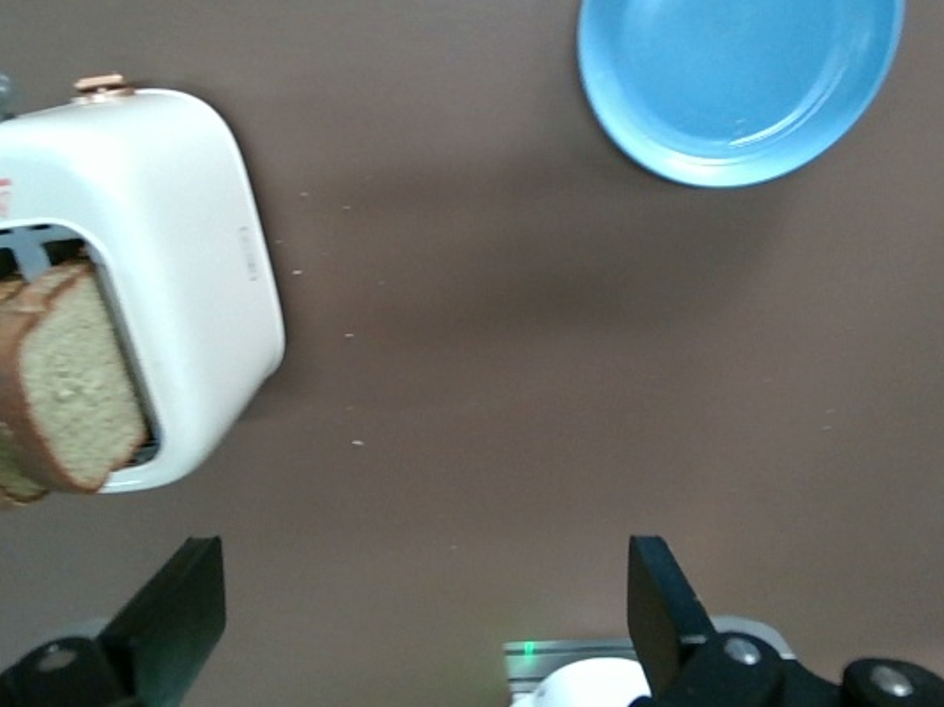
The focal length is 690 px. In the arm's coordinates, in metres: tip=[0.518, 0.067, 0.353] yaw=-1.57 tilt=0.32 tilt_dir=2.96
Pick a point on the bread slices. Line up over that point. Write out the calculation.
Bread slices: pixel (30, 387)
Where the gripper would land: (486, 182)
Offset right in the picture ~ -0.206 m
Offset up in the picture ~ -0.042 m
Picture right, in the arm's axes = (cos(yaw), sin(yaw)) = (cos(-1.57), sin(-1.57)) = (0.001, -1.000)
Picture up, in the arm's axes = (-sin(yaw), cos(yaw)) = (1.000, 0.001)
Move = offset right * picture right + offset up * picture up = -0.206 * (0.001, -1.000) + (-0.042) * (1.000, 0.001) = (-0.042, 0.206) m
Goal = tip + move = (0.518, 0.067) + (-0.042, 0.206) = (0.476, 0.273) m
Distance to move = sqrt((-0.042)**2 + 0.206**2) = 0.210 m
Already lined up (within 0.02 m)? 0.210 >= 0.02, so no
